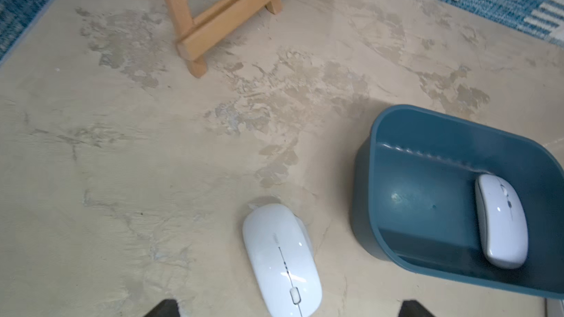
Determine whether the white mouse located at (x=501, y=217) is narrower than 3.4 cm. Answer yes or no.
no
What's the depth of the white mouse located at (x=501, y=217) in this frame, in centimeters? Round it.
approximately 28 cm
